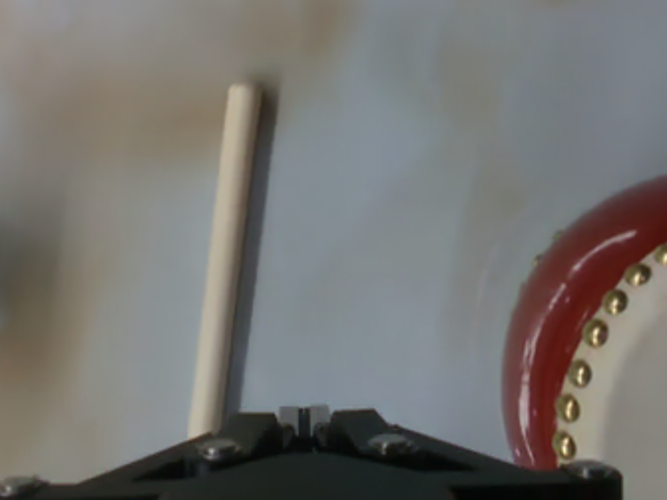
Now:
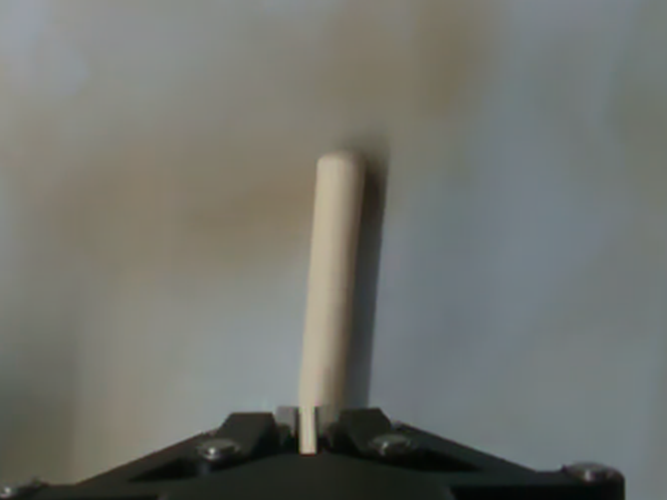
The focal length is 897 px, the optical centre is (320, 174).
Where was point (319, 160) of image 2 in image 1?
[230, 87]
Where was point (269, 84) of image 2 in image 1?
[198, 33]
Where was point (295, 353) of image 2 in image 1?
[210, 220]
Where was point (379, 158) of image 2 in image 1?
[272, 87]
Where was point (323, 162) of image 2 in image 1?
[232, 89]
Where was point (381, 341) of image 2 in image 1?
[269, 214]
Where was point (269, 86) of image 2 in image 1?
[198, 34]
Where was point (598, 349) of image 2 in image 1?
[418, 226]
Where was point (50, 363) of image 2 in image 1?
[42, 219]
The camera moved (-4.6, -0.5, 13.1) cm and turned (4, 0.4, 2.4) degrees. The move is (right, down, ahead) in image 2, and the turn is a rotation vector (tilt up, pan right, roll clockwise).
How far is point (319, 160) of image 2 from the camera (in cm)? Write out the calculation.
Same point in image 1: (230, 87)
Lens distortion: small
Corrected for the turn = (230, 87) rotated by (-4, -0.4, -2.4) degrees = (222, 154)
Shift in x = 222 − 319 = -97 px
Pixels from centre = 222 − 320 = -98 px
Depth = (focal length × move right − pixels from centre × move ahead) / shift = (897 × (-4.6) − (-98) × 13.1) / (-97) = (-4126.2 − (-1283.8)) / (-97) = -2842.4 / (-97) = 29.3 cm
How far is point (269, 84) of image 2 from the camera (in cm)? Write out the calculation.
Same point in image 1: (198, 33)
Lens distortion: small
Corrected for the turn = (198, 33) rotated by (-4, -0.4, -2.4) degrees = (188, 102)
Shift in x = 188 − 269 = -81 px
Pixels from centre = 188 − 320 = -132 px
Depth = (focal length × move right − pixels from centre × move ahead) / shift = (897 × (-4.6) − (-132) × 13.1) / (-81) = (-4126.2 − (-1729.2)) / (-81) = -2397 / (-81) = 29.6 cm
